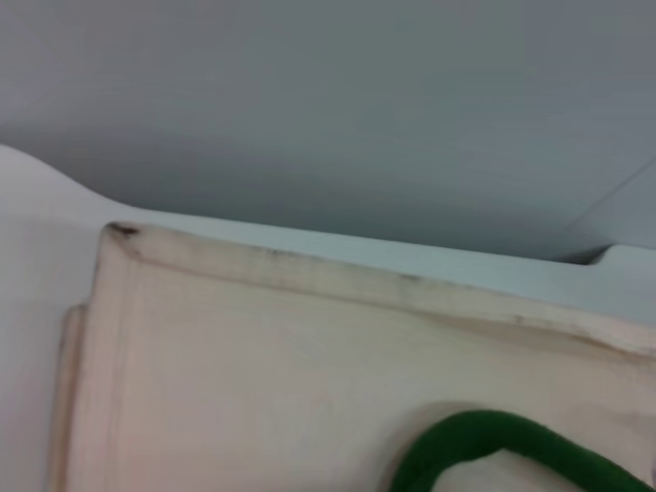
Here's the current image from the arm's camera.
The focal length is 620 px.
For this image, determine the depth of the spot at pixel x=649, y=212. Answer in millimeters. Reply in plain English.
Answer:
Looking through the camera, the spot at pixel x=649, y=212 is about 356 millimeters away.
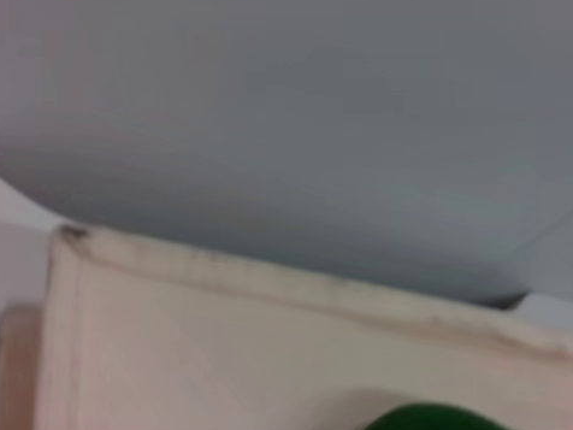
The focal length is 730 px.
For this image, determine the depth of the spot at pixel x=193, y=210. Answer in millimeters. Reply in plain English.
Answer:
Looking through the camera, the spot at pixel x=193, y=210 is about 382 millimeters away.
